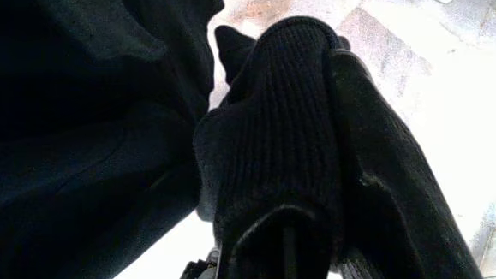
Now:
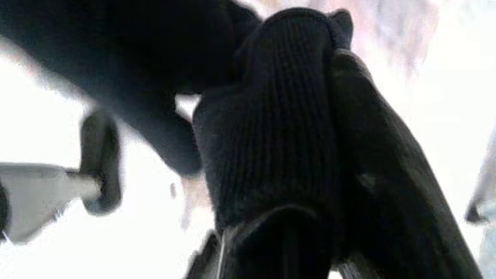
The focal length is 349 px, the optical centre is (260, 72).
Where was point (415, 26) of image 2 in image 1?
[417, 88]
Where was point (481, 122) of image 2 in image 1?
[474, 194]
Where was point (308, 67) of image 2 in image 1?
on the gripper
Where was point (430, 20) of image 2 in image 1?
[433, 84]
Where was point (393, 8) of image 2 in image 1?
[397, 67]
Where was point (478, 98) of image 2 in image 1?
[474, 169]
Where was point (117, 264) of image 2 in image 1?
out of view
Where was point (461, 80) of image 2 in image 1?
[458, 147]
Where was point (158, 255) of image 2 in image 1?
out of view
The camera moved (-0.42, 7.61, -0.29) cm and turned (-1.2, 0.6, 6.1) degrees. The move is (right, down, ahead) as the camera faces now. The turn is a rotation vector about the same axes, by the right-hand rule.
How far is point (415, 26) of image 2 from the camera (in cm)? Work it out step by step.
In image 1: (417, 88)
Lens distortion: small
With the camera's turn undone = (417, 88) rotated by (1.2, -0.6, -6.1) degrees = (413, 64)
Parallax in y = 64 - 26 = 38 px
Pixels from centre = 64 - 72 = -8 px
Depth = (focal length * move down - pixels from centre * move ahead) / parallax = (349 * 7.61 - (-8) * (-0.29)) / 38 = (2655.89 - 2.32) / 38 = 2653.57 / 38 = 69.8 cm
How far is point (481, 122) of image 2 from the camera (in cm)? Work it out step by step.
In image 1: (474, 194)
Lens distortion: small
With the camera's turn undone = (474, 194) rotated by (1.2, -0.6, -6.1) degrees = (479, 162)
Parallax in y = 162 - 122 = 40 px
Pixels from centre = 162 - 72 = 90 px
Depth = (focal length * move down - pixels from centre * move ahead) / parallax = (349 * 7.61 - 90 * (-0.29)) / 40 = (2655.89 - (-26.1)) / 40 = 2681.99 / 40 = 67.0 cm
